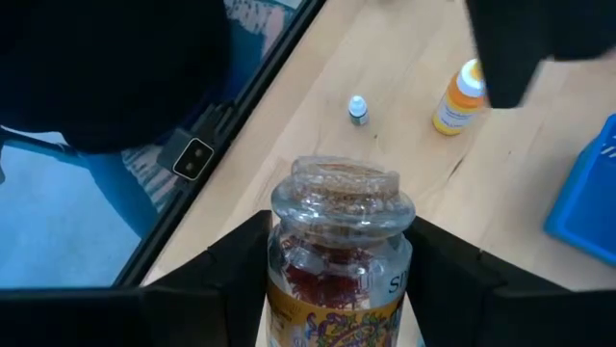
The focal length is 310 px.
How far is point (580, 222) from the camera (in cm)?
28.3
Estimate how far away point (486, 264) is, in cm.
6.8
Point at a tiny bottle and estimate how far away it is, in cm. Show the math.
Pixel: (460, 105)
Edges: (446, 89), (482, 108)
Size in pixels = √((482 - 446)² + (108 - 89)²) = 41 px
Real size ≈ 3.4 cm
Distance from the camera = focal length · real size / size in pixels = 310 · 3.4 / 41 = 25.7 cm
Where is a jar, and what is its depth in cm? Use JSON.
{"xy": [339, 246], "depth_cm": 7.5}
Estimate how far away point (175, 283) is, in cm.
5.9
